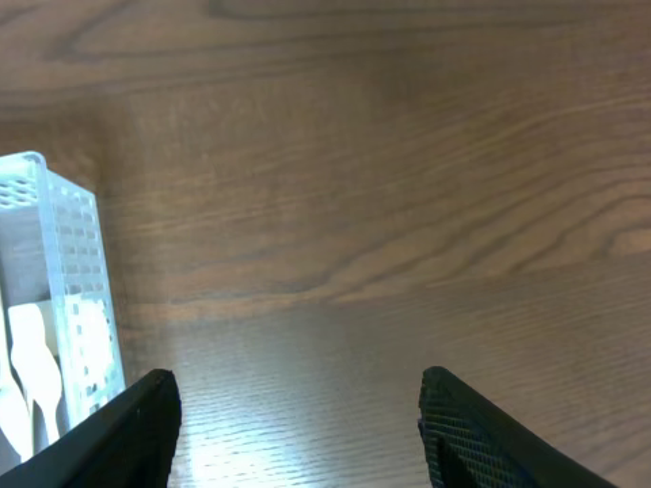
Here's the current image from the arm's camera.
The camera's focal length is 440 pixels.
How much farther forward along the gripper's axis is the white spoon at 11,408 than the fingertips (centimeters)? 18.2 cm.
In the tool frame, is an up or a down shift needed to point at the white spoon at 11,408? Down.
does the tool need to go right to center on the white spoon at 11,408 No.
